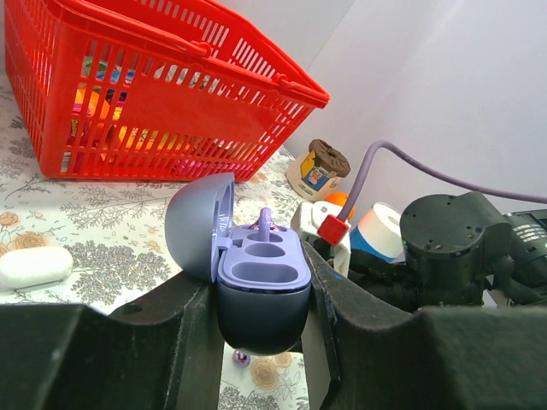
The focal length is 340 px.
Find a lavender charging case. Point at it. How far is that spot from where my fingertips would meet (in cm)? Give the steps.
Where the fingertips would meet: at (263, 248), depth ~ 14.9 cm
Lavender charging case: at (255, 264), depth ~ 9.9 cm
Ahead = object depth - fingertip depth = 9.9 - 14.9 = -5.0 cm
Right of the fingertips ~ -0.2 cm
Down from the fingertips ~ -0.1 cm
Total distance = sqrt(ahead**2 + right**2 + down**2) = sqrt((-5.0)**2 + (-0.2)**2 + (-0.1)**2) = 5.0 cm
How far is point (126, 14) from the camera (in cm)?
58.2
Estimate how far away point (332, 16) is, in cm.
88.1
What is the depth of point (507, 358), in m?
0.03
